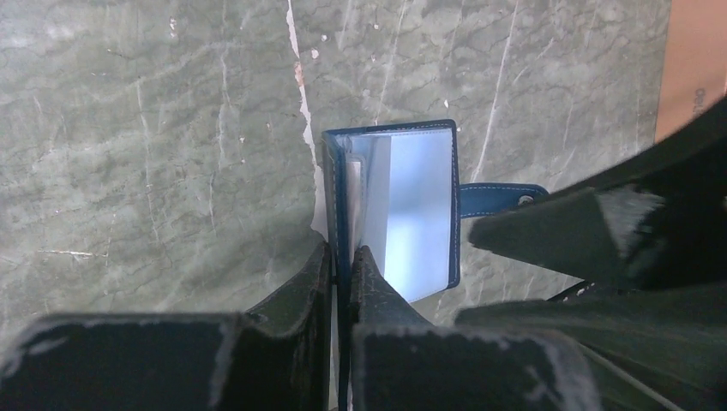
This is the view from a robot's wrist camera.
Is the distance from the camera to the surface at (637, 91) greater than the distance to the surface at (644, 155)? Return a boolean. true
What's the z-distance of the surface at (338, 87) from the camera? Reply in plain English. Measured from the camera, the surface at (338, 87) is 17.9 centimetres away.
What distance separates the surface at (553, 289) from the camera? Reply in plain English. From where the picture was taken, the surface at (553, 289) is about 29.6 centimetres away.
